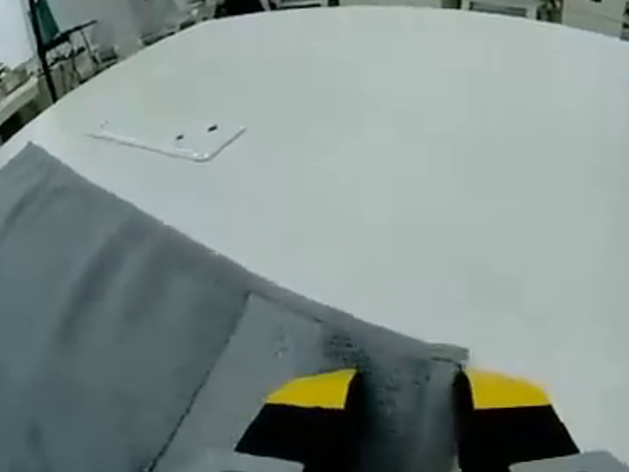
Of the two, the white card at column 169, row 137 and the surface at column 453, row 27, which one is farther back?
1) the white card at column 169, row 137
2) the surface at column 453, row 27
2
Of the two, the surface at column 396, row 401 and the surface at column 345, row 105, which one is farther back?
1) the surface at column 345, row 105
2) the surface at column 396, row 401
1
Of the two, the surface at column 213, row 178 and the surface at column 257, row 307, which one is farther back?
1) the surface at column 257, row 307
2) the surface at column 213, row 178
2
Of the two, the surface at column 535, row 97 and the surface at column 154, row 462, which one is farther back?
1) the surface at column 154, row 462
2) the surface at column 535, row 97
2
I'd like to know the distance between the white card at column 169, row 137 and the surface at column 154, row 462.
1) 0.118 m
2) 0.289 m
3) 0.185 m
2
